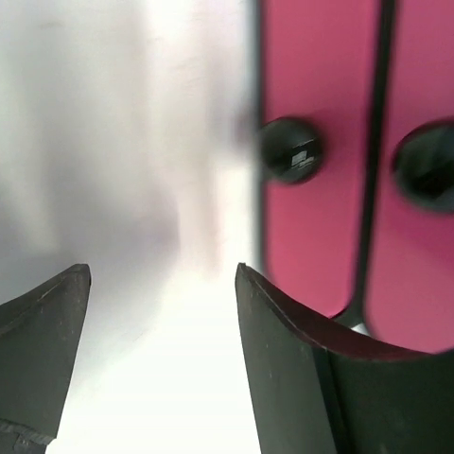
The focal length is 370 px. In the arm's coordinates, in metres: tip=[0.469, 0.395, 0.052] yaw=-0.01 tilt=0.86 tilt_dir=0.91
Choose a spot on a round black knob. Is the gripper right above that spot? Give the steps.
Round black knob: at (291, 142)
Going straight down, the gripper lands at: (132, 258)
Offset right in the picture ≈ 0.057 m
Offset up in the picture ≈ 0.053 m
Picture right, in the arm's axes = (cos(yaw), sin(yaw)) = (cos(-0.01), sin(-0.01)) = (1.000, -0.010)
Picture up, in the arm's axes = (-sin(yaw), cos(yaw)) = (0.010, 1.000)
Move = offset right × picture right + offset up × picture up = 0.057 × (1.000, -0.010) + 0.053 × (0.010, 1.000) = (0.058, 0.052) m
New position = tip + move = (0.469, 0.395) + (0.058, 0.052) = (0.527, 0.447) m
Distance to move = √(0.058² + 0.052²) = 0.078 m
Lined up (within 0.02 m)? 0.078 ≥ 0.02, so no
